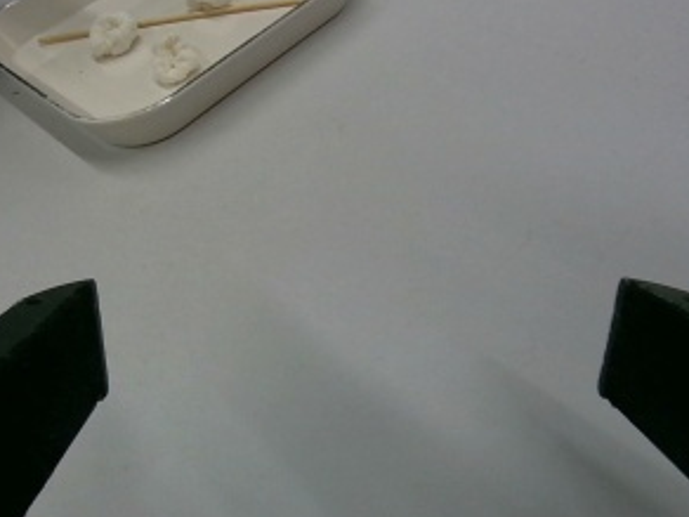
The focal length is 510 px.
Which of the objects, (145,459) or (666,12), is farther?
(666,12)

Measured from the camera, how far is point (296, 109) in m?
0.196

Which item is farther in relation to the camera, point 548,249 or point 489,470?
point 548,249

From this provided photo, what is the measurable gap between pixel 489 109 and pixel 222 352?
12.2 centimetres

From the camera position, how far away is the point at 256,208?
0.166 meters

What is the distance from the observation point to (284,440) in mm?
119

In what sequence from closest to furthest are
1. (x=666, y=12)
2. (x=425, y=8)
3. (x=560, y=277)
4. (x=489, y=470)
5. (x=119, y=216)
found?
(x=489, y=470)
(x=560, y=277)
(x=119, y=216)
(x=666, y=12)
(x=425, y=8)

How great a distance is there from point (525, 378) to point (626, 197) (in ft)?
0.217

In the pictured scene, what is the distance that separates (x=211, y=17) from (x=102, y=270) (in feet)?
0.486

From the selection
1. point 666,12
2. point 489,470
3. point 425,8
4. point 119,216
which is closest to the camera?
point 489,470

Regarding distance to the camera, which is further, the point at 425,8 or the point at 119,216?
the point at 425,8

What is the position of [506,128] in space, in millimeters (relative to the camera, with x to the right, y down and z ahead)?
(53, -43, 175)

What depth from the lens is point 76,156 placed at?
19.6 centimetres

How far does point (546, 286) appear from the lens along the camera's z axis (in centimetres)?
13.7

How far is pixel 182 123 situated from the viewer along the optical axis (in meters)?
0.193

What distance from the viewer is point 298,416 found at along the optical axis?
122mm

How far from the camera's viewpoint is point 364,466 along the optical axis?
0.114 m

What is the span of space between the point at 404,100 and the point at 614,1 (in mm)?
99

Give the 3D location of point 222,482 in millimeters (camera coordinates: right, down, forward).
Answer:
(-28, 51, 115)

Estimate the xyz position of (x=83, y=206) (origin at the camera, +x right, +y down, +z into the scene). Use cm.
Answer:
(-9.4, -1.9, 17.7)

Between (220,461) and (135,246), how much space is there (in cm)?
7.9

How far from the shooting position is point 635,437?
112mm
